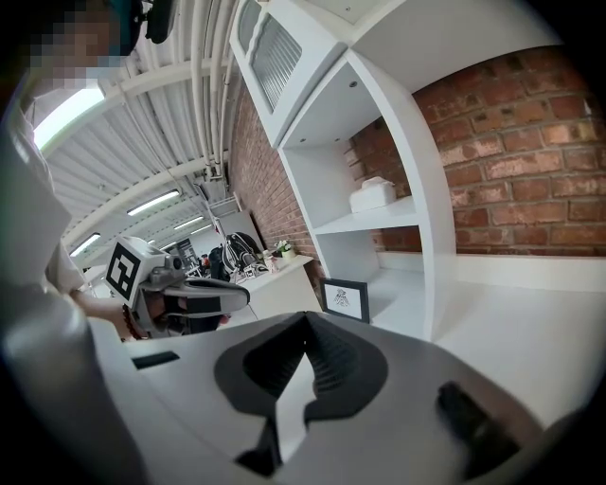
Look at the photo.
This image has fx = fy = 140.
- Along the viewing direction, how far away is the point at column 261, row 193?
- 155.5 cm
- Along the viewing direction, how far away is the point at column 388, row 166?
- 41.6 cm
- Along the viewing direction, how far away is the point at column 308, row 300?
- 108.3 cm
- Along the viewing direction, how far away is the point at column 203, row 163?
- 227.5 cm
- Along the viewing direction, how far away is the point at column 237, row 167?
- 207.6 cm
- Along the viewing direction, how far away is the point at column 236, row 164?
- 206.5 cm
